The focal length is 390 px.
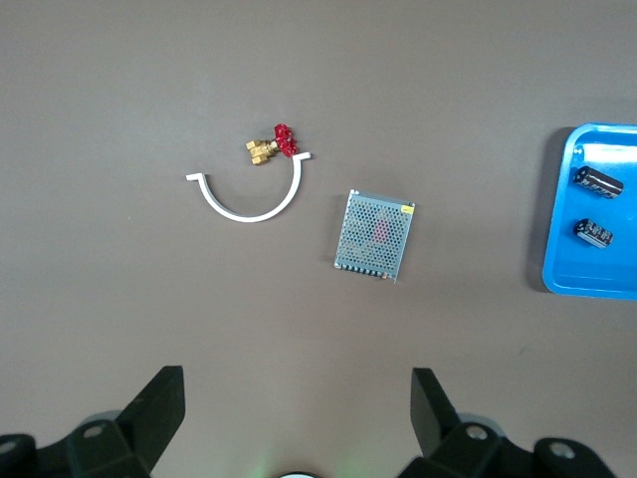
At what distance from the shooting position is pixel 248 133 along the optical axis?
24.19 inches

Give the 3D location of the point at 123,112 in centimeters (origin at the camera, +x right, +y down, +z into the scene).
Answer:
(-31.8, -21.1, 61.5)

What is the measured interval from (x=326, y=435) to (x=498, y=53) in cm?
69.8

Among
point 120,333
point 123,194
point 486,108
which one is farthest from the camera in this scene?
point 120,333

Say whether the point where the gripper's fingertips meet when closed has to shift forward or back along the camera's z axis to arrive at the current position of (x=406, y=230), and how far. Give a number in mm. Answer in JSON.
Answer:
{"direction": "forward", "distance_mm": 427}

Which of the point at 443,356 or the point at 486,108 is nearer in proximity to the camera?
the point at 486,108

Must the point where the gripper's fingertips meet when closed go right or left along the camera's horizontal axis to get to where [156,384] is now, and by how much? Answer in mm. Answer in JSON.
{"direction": "left", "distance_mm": 46}

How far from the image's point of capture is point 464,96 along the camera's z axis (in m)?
0.59

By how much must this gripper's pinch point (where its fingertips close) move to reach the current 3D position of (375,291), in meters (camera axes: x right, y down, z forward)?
(0.101, 0.018, 0.486)

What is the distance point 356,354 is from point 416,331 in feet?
0.36

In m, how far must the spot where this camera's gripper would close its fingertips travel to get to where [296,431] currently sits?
0.61

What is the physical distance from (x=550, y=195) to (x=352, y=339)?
39.9cm

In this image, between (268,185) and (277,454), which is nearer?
(268,185)

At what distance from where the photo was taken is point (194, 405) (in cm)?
69.9

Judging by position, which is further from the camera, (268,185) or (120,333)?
(120,333)

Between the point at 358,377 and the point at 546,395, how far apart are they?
0.33 m

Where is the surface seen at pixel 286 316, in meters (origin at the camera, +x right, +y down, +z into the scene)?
(-0.061, 0.125, 0.663)

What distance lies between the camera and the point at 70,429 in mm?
717

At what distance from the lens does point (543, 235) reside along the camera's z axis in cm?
62.4

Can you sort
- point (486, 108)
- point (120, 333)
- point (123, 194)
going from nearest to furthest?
1. point (486, 108)
2. point (123, 194)
3. point (120, 333)

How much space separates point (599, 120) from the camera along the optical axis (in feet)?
1.94

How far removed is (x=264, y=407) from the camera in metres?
0.69

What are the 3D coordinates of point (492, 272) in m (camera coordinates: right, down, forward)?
(0.283, 0.048, 0.637)

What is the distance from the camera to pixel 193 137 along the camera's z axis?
0.62 m

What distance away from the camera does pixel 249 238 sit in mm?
643

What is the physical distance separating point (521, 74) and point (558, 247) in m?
0.28

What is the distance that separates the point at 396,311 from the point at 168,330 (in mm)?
398
